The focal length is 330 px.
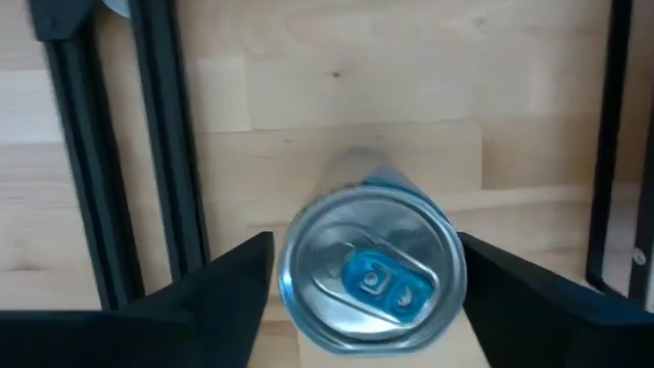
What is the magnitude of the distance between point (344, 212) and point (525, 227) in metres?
0.182

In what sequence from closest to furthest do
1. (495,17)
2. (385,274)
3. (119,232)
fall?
(385,274) → (495,17) → (119,232)

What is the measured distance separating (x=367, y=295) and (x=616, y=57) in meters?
0.212

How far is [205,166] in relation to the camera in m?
0.225

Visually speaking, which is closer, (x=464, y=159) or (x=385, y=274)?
(x=385, y=274)

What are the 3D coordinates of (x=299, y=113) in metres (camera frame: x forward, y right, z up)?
(0.213, -0.019, 0.048)

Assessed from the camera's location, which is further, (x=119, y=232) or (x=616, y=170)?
(x=119, y=232)

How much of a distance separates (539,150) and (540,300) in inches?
6.90

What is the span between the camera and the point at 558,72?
0.197m

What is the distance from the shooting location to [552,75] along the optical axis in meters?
0.198

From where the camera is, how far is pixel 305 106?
0.212m

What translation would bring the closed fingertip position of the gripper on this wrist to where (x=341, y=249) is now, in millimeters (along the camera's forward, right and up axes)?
(-17, -7, 2)

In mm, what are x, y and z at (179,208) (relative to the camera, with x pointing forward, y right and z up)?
(221, -101, -13)

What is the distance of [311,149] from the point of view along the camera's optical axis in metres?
0.217

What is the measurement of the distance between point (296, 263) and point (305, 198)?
133mm

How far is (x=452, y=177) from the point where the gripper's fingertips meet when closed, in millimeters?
130

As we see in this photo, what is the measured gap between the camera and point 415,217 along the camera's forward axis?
8.9 cm

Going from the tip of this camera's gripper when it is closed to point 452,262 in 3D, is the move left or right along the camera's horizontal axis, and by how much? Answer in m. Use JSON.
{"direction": "right", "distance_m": 0.023}

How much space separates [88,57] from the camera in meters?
0.202

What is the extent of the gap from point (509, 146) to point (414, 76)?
76 millimetres

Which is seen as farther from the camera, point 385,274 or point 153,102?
point 153,102

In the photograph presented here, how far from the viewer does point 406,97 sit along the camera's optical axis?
8.12 inches

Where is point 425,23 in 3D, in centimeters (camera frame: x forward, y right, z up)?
(19.6, 5.7, 9.8)

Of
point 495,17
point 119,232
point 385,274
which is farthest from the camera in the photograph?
point 119,232

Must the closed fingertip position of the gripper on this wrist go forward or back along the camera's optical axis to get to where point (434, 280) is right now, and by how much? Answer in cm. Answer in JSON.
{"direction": "back", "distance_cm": 2.0}

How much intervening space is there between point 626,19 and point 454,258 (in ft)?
0.654

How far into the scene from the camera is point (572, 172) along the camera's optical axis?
209 millimetres
